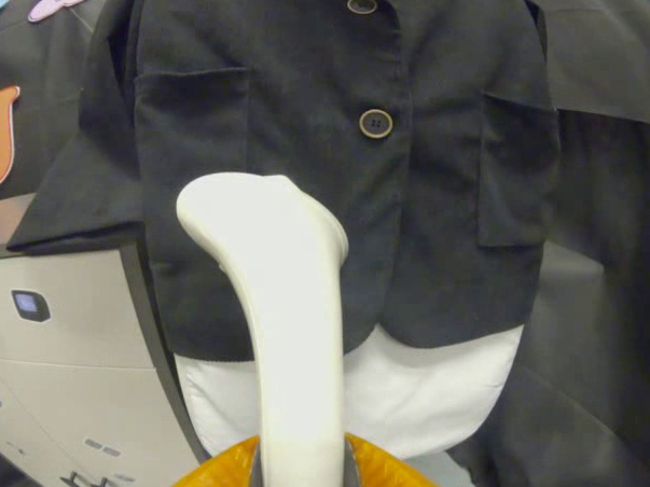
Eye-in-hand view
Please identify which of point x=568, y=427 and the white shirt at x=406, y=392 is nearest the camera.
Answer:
Should be the white shirt at x=406, y=392.
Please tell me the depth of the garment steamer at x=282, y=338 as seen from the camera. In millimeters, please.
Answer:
Estimated at 117 mm.
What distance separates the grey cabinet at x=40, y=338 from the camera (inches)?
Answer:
About 9.8 in.
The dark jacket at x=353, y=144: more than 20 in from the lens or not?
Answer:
No.
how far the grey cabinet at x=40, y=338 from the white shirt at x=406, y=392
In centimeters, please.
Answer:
About 36.4 cm, straight-line.
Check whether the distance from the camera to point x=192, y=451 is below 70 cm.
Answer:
Yes.
